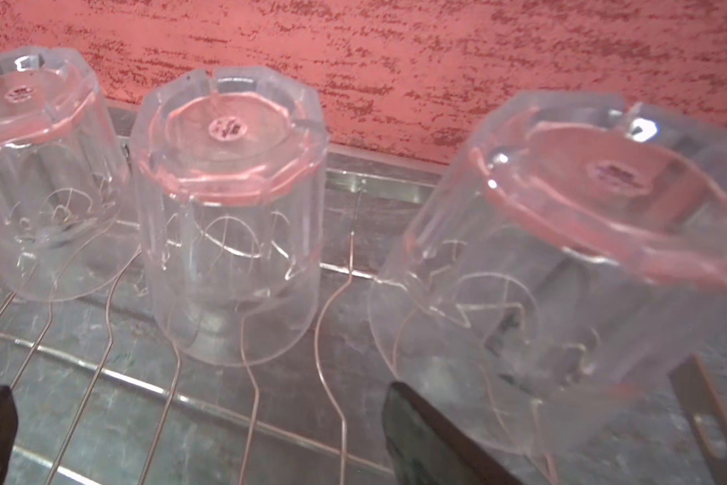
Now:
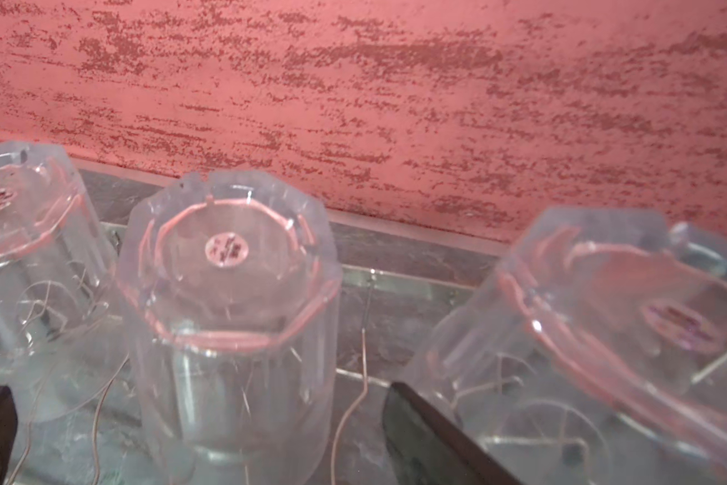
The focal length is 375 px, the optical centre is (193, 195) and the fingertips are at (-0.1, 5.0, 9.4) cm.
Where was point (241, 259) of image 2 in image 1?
[240, 135]
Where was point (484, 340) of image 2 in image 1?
[452, 210]
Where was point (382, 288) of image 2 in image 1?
[372, 194]
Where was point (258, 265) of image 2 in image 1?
[255, 139]
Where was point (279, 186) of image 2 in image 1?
[281, 79]
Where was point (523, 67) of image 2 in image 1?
out of view
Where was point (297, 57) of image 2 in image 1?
out of view
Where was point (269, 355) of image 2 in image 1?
[261, 210]
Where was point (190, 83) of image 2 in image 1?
[199, 12]
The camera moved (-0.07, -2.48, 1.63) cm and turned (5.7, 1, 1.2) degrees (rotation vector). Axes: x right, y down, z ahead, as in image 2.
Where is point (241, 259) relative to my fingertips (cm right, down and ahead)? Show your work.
In image 1: (240, 135)
Lens distortion: small, but non-square pixels can throw off triangulation
Depth ~ 11.2 cm
Right of the camera = (x - centre x) * depth / focal length = (241 - 193) * 11.2 / 375 = 1.4 cm
Down from the camera = (y - centre y) * depth / focal length = (259 - 195) * 11.2 / 375 = 1.9 cm
Offset = (right, down, depth) - fingertips = (1.4, 1.9, 11.2) - (-0.1, 5.0, 9.4) = (1.5, -3.1, 1.8) cm
Is that point where the fingertips would close? no
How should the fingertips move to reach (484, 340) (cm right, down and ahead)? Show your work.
In image 1: (452, 210)
Lens distortion: small, but non-square pixels can throw off triangulation
Depth ~ 12.0 cm
Right of the camera ~ 9.3 cm
Down from the camera ~ 4.4 cm
Offset = (right, down, depth) - fingertips = (9.3, 4.4, 12.0) - (-0.1, 5.0, 9.4) = (9.4, -0.6, 2.6) cm
Is that point where the fingertips would close? no
